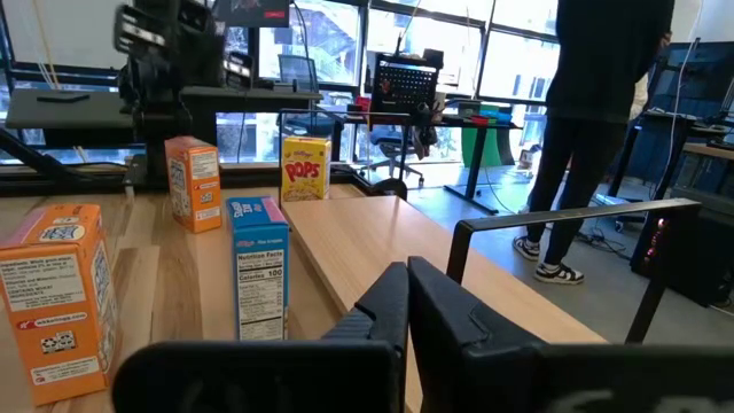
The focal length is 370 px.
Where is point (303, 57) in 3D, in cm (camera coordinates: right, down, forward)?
(-63.7, -138.0, 341.7)

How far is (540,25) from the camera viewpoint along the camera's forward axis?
14.724 feet

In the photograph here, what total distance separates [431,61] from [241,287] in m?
2.52

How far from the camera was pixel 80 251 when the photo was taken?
23.7cm

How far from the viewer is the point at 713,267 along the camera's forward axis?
215.5cm

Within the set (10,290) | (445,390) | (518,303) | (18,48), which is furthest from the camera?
(18,48)

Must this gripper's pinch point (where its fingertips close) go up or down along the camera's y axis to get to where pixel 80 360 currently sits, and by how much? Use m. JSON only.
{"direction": "down", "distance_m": 0.090}

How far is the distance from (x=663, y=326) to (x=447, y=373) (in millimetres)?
2486

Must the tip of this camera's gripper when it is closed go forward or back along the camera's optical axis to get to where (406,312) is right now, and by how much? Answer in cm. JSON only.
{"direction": "back", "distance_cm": 3.7}

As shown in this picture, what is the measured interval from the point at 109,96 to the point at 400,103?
5.682 feet

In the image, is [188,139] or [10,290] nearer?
[10,290]

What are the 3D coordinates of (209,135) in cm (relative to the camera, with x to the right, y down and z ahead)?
(-48.1, -21.2, 109.2)

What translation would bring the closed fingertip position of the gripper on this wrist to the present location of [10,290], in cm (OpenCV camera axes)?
(-23.2, 3.2, 11.6)

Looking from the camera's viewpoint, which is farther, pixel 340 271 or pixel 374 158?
pixel 374 158

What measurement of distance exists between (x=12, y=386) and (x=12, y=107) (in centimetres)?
100.2

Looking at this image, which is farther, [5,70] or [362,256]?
[5,70]

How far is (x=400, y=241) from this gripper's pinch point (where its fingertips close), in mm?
362

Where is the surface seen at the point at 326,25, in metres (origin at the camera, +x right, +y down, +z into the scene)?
(-0.439, -1.731, 3.524)

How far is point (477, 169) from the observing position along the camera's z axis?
11.424 ft

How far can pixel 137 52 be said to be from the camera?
46.1 centimetres

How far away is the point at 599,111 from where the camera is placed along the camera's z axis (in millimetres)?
1762

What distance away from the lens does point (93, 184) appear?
630 mm

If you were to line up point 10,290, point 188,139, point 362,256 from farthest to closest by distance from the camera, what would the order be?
1. point 188,139
2. point 362,256
3. point 10,290

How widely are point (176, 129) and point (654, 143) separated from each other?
4.10m

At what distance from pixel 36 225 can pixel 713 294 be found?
9.772 ft

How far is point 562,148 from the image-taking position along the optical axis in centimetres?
193.5

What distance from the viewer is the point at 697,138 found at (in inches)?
110.44
